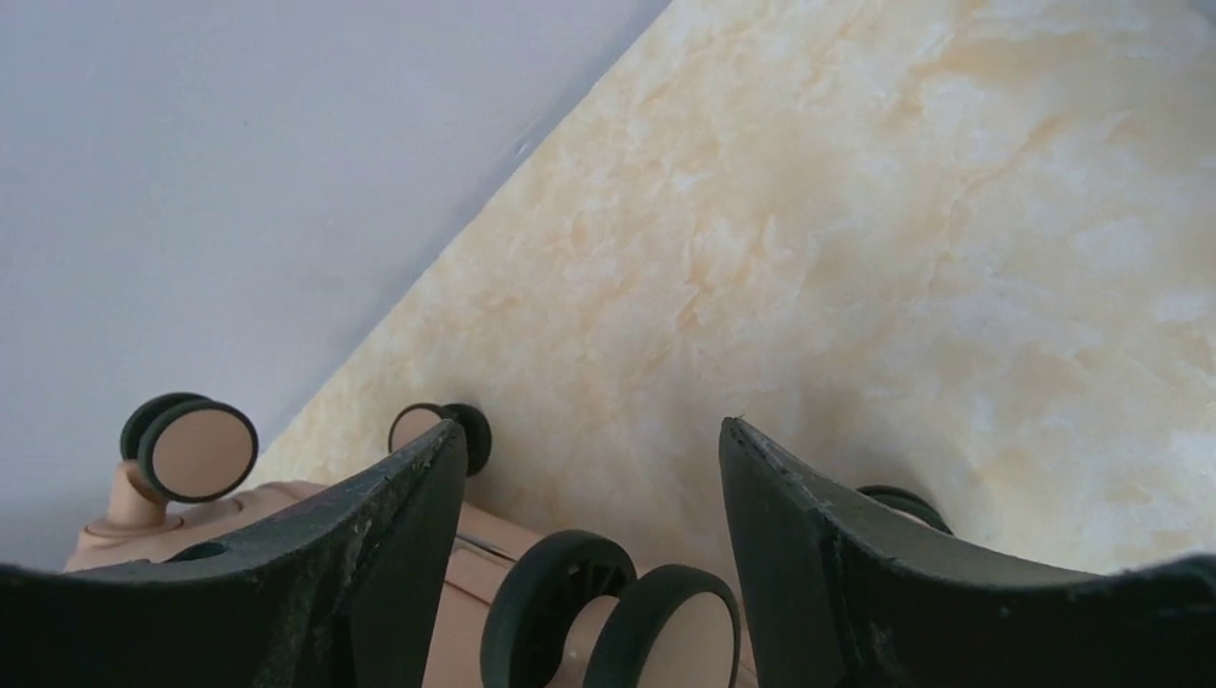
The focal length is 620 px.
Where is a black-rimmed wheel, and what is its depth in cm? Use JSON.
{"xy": [195, 452], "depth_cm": 31.9}
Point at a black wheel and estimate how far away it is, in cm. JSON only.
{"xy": [575, 566], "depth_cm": 16.8}
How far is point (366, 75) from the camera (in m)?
0.347
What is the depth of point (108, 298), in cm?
41.0
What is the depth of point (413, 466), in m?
0.109
